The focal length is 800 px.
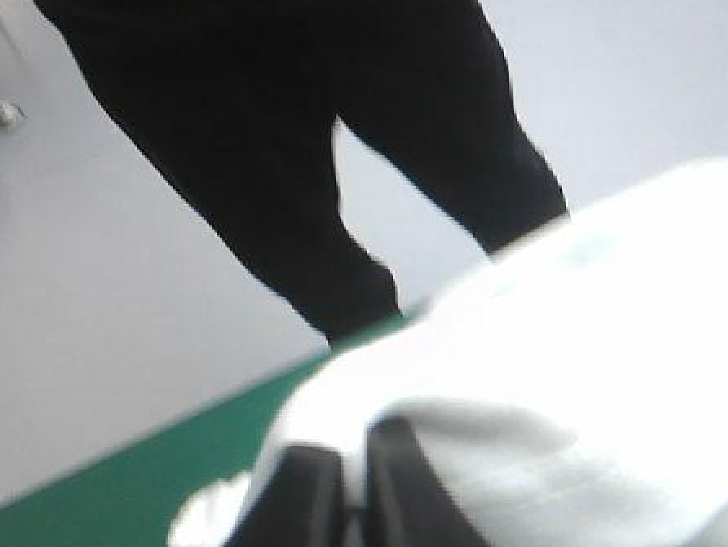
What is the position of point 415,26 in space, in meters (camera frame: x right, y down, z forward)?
(0.048, -0.233, 0.760)

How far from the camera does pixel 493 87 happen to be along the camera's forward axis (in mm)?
891

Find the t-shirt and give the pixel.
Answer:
[621,337]

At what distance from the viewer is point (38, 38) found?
286.1 centimetres

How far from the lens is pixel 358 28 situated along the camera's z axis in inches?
28.82

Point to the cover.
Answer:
(588, 386)

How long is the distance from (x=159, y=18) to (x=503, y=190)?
0.502 m

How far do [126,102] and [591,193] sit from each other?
1.039 m

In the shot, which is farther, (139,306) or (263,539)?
(139,306)

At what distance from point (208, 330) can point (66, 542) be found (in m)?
1.254

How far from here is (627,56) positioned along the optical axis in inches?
71.08

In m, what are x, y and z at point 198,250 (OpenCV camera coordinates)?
(-0.388, -0.054, 1.885)

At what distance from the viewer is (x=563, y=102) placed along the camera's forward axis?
1.756 m

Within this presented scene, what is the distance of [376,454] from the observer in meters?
0.103

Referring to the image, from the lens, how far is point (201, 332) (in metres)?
1.712

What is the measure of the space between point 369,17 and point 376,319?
0.564m

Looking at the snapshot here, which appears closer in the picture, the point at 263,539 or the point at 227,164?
the point at 263,539

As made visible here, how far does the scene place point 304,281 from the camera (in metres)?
1.045

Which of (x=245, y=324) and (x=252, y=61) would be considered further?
(x=245, y=324)
